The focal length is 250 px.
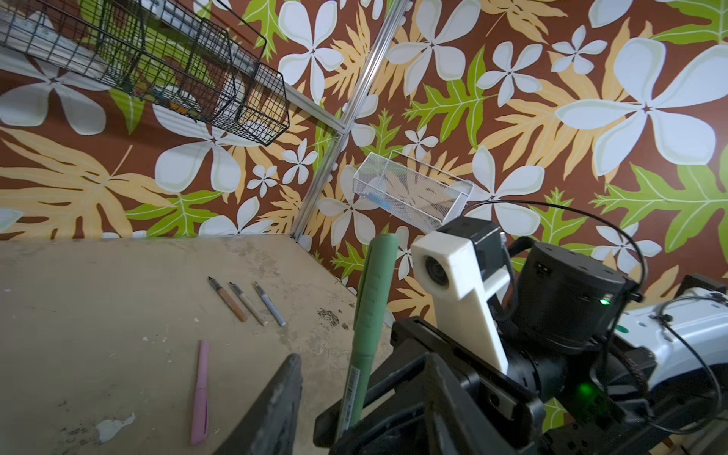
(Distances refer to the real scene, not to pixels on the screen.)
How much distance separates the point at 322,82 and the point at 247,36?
237mm

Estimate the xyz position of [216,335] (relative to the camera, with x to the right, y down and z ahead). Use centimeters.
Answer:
(-23.6, 16.8, 41.3)

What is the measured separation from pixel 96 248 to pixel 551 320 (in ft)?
2.12

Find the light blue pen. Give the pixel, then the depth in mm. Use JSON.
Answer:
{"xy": [269, 305], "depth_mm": 525}

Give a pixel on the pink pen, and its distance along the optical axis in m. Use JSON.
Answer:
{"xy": [200, 389], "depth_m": 0.325}

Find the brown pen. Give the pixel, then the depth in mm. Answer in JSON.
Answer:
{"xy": [228, 299], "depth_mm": 480}

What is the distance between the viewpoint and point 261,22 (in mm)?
512

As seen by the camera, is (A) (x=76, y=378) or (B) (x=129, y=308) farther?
(B) (x=129, y=308)

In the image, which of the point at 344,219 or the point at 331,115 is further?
the point at 344,219

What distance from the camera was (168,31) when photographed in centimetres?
40.6

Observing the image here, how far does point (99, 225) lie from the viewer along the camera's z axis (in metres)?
0.48

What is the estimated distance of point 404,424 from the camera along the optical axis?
0.13 m

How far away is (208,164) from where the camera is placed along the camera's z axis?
58.1cm

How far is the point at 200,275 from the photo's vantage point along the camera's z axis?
0.51 metres

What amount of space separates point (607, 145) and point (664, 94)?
117 mm

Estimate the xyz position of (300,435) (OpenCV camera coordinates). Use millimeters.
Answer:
(-85, 270, 349)

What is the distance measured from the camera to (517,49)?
0.62m

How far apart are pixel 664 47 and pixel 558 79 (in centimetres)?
16.7

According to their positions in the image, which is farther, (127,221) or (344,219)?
(344,219)

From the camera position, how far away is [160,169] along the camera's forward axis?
1.677ft
